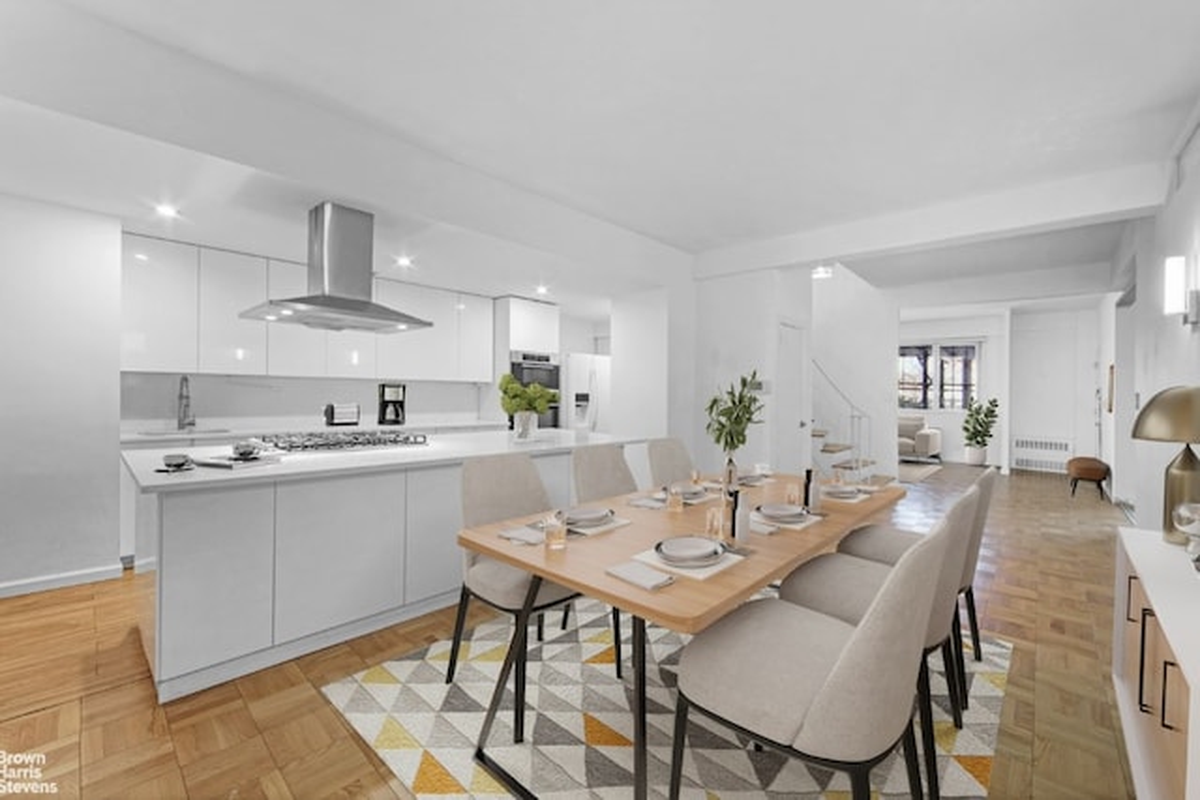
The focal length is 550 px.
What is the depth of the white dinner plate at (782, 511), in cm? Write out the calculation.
Endpoints: (757, 511), (806, 511)
Real span ≈ 19.2 cm
Apparent span = 806 − 757 = 49 px
Depth = focal length × real span ÷ apparent span = 550 × 19.2 ÷ 49 = 215.5 cm
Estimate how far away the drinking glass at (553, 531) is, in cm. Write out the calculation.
Endpoints: (554, 512), (556, 551)
Real span ≈ 12.3 cm
Apparent span = √((556 − 554)² + (551 − 512)²) = 39 px
Depth = focal length × real span ÷ apparent span = 550 × 12.3 ÷ 39 = 173.5 cm
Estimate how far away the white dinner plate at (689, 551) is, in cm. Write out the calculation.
Endpoints: (654, 551), (724, 551)
Real span ≈ 20.7 cm
Apparent span = 724 − 654 = 70 px
Depth = focal length × real span ÷ apparent span = 550 × 20.7 ÷ 70 = 162.6 cm
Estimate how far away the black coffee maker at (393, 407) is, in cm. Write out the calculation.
Endpoints: (392, 382), (391, 426)
Real span ≈ 40.3 cm
Apparent span = √((392 − 391)² + (426 − 382)²) = 44 px
Depth = focal length × real span ÷ apparent span = 550 × 40.3 ÷ 44 = 503.8 cm
